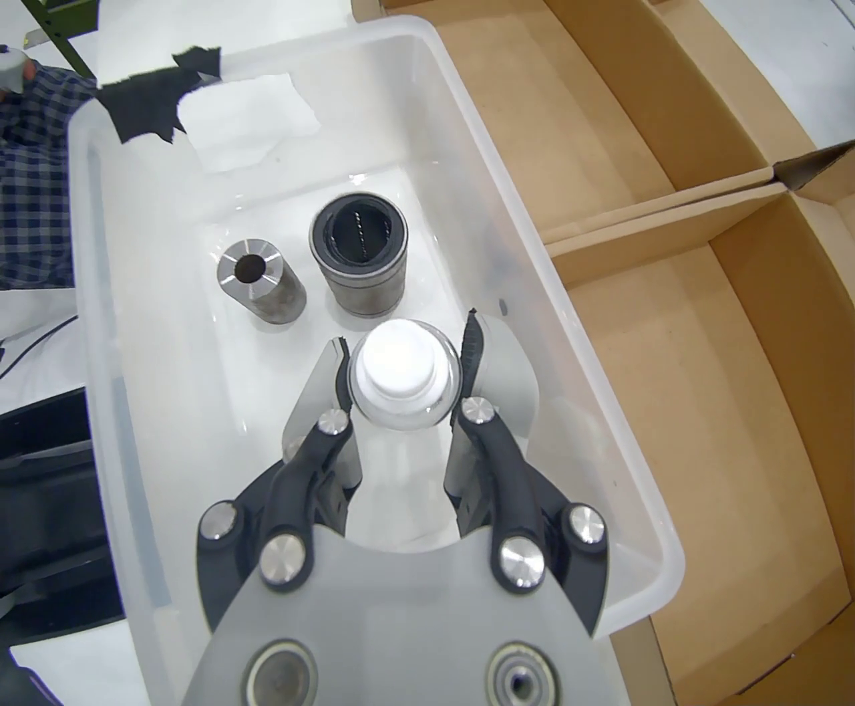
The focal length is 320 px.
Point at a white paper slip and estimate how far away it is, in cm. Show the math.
Position in the image: (250, 124)
Edges: (229, 82), (266, 155)
Span in the image = √((266 - 229)² + (155 - 82)²) = 82 px
True span ≈ 4.6 cm
Depth = focal length × true span / span in the image = 320 × 4.6 / 82 = 18.0 cm
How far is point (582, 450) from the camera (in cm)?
14.8
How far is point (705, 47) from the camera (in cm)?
21.7
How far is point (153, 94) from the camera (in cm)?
15.4
